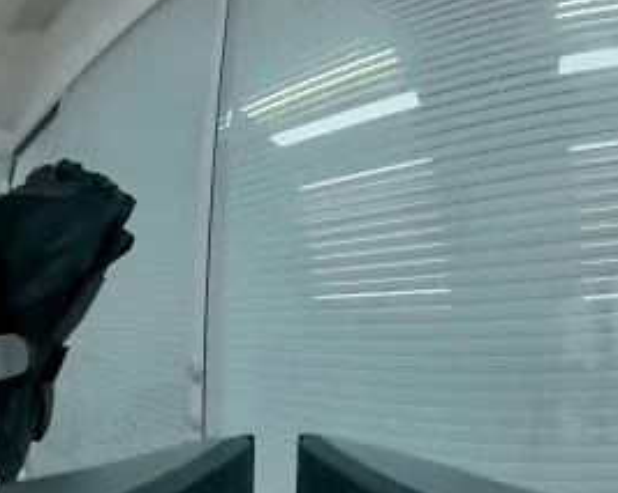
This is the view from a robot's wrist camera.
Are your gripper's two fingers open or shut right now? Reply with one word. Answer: Open
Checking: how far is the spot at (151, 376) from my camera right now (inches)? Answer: 31.6 inches
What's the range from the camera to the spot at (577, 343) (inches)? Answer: 14.8 inches
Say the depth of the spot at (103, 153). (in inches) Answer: 47.1 inches
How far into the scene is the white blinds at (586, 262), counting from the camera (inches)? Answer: 15.3 inches
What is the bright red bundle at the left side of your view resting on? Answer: The bundle on the left is black, not red, and I can't see what it's resting on.
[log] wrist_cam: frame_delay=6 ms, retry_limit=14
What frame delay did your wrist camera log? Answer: The logged frame delay is 6 ms.
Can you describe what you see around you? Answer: I'm looking up at tall glass panels with pale slatted blinds, and bright ceiling lights are reflected in the glass. A dark, crumpled-looking bundle sticks in from the left side. The tips of my gripper show at the bottom.
